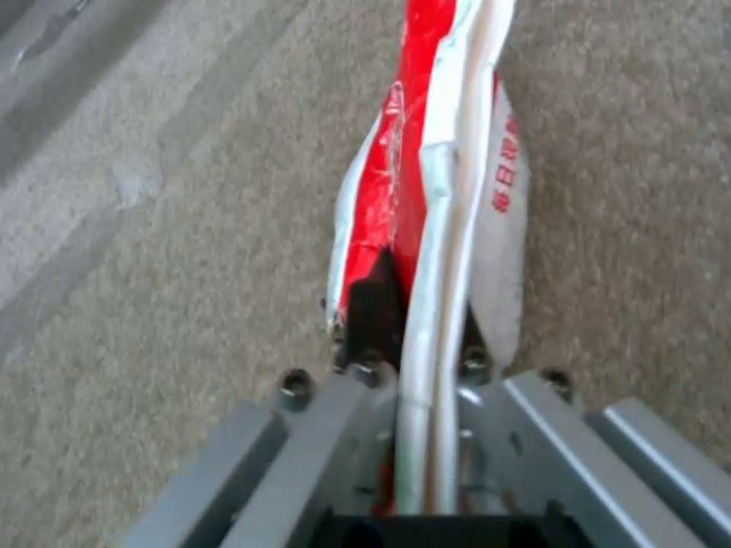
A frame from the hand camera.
1. How far is pixel column 90, row 332 from me, looking through this camera? (in inches)
8.2 inches.
2. Please determine whether pixel column 92, row 431 is closer to the camera than pixel column 566, row 76.
No.
3. What depth would a depth sensor at the camera report for pixel column 608, row 348? (in inches)
4.5 inches.
4. the camera and pixel column 713, row 113 less than 3 inches apart?
No.
